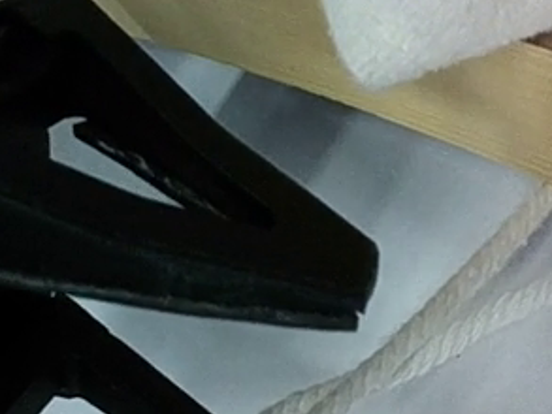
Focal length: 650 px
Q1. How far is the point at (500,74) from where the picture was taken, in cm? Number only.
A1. 10.1

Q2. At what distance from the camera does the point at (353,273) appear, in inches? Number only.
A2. 3.5

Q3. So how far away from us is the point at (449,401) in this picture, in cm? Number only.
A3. 17.0

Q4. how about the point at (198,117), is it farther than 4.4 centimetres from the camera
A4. Yes

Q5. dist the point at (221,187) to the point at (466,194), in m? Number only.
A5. 0.112

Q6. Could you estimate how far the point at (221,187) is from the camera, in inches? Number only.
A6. 3.8

